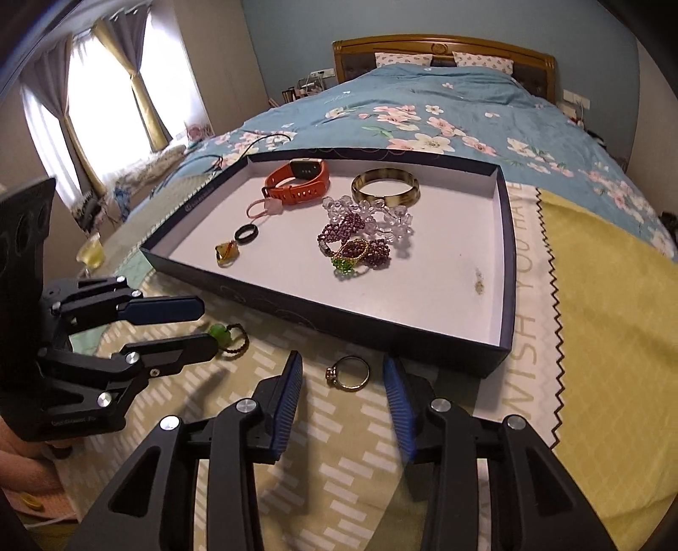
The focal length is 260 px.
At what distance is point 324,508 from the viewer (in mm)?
86

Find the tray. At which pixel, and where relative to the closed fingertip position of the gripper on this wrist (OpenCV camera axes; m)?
[339,314], offset (-0.001, -0.027, -0.014)

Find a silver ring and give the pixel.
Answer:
(348, 373)

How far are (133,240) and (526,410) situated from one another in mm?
457

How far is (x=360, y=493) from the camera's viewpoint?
88 millimetres

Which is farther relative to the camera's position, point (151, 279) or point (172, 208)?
point (172, 208)

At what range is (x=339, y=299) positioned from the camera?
15.7 cm

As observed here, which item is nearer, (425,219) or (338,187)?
(425,219)

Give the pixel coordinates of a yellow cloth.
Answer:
[602,297]

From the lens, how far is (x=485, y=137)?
530mm

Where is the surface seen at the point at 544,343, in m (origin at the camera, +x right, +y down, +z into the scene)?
(0.116, 0.028, 0.112)

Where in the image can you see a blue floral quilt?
(445, 115)

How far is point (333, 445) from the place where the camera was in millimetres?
105

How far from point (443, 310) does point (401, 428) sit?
0.078 metres

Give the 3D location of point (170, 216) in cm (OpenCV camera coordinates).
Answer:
(-17.7, -8.0, 22.2)

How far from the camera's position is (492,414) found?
3.88 inches

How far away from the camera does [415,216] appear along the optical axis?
19.5 centimetres

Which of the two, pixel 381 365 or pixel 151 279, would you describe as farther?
pixel 151 279

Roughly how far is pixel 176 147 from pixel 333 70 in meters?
1.561

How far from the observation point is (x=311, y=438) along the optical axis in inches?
4.27
